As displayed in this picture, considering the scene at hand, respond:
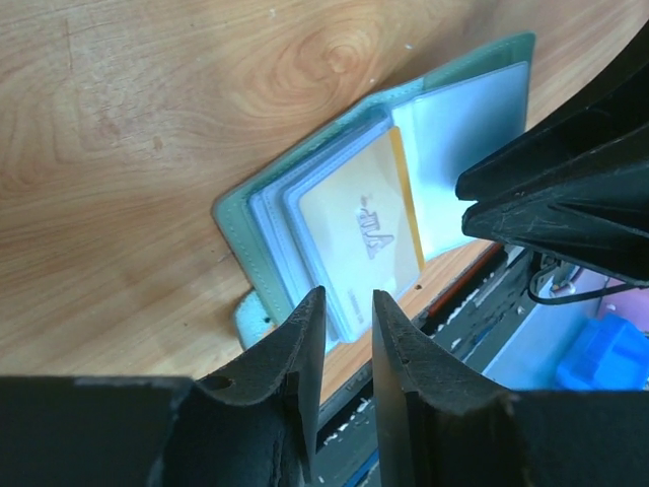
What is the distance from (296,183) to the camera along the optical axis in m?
0.15

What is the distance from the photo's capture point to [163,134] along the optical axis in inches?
5.00

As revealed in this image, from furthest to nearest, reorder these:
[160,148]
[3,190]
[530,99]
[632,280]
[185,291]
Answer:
[530,99]
[632,280]
[185,291]
[160,148]
[3,190]

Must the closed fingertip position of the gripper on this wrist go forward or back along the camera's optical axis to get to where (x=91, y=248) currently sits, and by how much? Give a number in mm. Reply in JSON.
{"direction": "back", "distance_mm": 24}

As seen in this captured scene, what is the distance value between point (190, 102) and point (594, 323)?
2.625 feet

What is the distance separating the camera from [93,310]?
0.13 m

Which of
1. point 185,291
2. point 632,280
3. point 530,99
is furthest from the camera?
point 530,99

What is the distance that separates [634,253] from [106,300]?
202 millimetres

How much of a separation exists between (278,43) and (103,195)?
0.231 feet

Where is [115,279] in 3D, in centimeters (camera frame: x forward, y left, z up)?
(13.3, 6.2, -1.1)

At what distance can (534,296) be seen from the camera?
38.2cm

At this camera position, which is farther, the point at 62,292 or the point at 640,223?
the point at 640,223

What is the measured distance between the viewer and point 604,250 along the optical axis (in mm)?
181

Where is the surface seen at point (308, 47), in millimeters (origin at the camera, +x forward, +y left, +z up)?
(150, 5, 67)

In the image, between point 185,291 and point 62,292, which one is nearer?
point 62,292

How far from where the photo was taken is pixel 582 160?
0.517ft

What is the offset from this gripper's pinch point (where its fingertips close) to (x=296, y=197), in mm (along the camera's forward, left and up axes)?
(5, 18, 35)

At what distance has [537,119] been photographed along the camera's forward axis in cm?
29.9

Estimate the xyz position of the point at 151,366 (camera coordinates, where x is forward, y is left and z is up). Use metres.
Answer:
(0.152, 0.059, -0.042)

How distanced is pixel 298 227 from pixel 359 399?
155 mm

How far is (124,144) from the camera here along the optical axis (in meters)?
0.12

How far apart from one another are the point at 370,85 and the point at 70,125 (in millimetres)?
109

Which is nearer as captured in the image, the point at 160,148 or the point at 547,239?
the point at 160,148

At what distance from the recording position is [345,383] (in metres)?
0.25

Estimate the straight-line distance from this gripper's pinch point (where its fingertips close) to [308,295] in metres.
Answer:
0.02

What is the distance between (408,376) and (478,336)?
1.050ft

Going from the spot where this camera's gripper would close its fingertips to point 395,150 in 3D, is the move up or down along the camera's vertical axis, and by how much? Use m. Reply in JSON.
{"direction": "up", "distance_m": 0.057}
